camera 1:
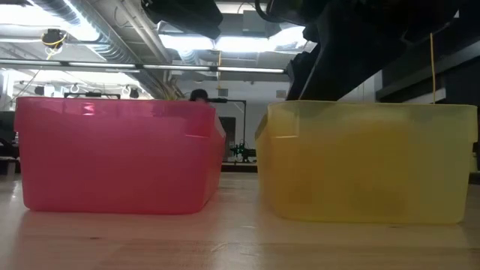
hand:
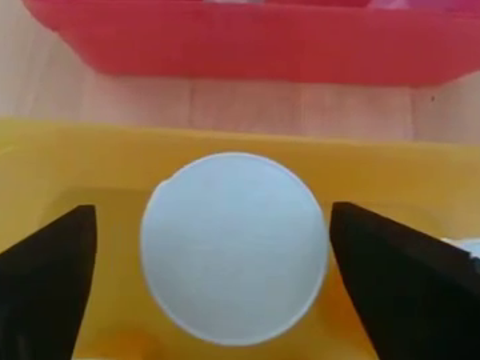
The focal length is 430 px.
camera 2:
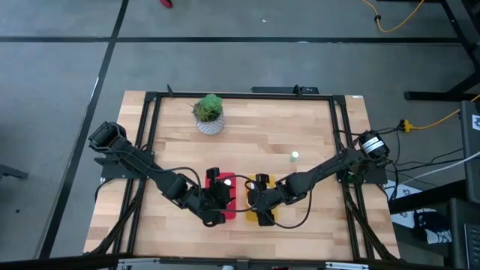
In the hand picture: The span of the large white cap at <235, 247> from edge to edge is 4 centimetres.
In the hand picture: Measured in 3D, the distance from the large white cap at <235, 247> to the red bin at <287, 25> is 7 centimetres.
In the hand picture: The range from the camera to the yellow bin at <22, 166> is 13 centimetres.
